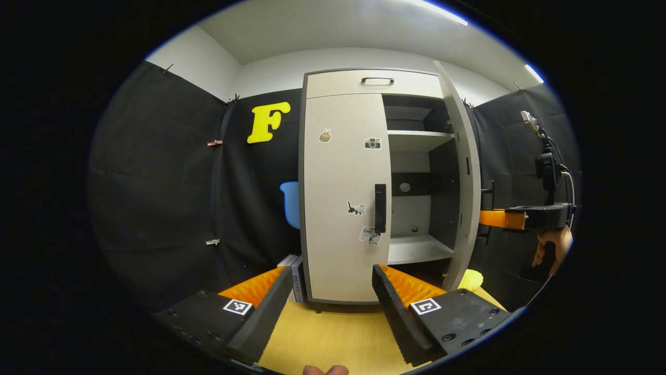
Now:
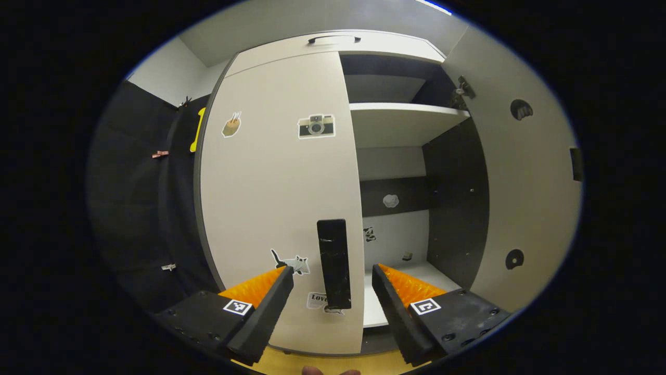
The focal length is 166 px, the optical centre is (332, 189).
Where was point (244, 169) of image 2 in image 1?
[335, 160]
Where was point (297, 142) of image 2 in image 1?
[363, 151]
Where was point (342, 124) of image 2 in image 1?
[384, 143]
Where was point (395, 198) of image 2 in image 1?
[408, 185]
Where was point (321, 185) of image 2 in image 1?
[374, 171]
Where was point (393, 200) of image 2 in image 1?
[406, 186]
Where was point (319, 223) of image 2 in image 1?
[376, 185]
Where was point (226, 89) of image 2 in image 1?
[312, 108]
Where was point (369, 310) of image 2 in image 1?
[389, 254]
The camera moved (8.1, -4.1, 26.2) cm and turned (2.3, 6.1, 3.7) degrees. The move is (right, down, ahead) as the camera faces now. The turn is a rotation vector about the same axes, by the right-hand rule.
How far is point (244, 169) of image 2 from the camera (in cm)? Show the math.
Match in image 1: (335, 160)
Lens distortion: too large to triangulate
Depth ~ 21.5 cm
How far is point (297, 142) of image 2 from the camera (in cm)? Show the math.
Match in image 1: (363, 151)
Lens distortion: too large to triangulate
Depth ~ 21.1 cm
